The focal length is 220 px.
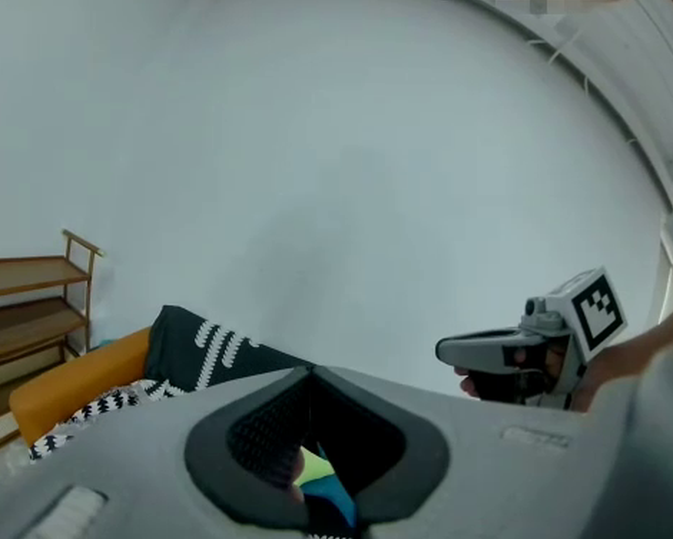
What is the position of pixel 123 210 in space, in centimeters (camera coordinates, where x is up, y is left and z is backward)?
(28.1, 101.6, -74.7)

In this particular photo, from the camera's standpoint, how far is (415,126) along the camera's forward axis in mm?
782

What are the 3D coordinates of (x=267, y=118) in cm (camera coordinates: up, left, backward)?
(62.2, 27.5, -75.0)

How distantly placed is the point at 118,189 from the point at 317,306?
1.135 m

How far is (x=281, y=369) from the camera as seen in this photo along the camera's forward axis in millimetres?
768

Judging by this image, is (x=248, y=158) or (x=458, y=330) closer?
(x=248, y=158)

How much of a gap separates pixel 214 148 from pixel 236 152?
0.370 ft

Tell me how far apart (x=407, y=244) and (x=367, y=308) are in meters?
0.290

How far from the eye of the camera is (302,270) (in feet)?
2.641

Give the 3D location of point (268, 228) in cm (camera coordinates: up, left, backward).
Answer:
(15.5, 25.7, -78.8)

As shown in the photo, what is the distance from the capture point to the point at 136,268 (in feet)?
2.547

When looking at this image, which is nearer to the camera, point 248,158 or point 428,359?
point 248,158

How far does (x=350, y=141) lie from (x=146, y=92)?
1.122 meters

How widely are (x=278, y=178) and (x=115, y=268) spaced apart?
36.96 inches

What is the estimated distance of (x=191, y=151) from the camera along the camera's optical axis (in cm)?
74.3

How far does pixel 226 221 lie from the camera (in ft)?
2.555

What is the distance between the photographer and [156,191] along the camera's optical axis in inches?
29.54

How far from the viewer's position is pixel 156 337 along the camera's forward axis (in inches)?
27.05

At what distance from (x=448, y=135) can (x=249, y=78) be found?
2.981 feet

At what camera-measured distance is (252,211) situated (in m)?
0.780
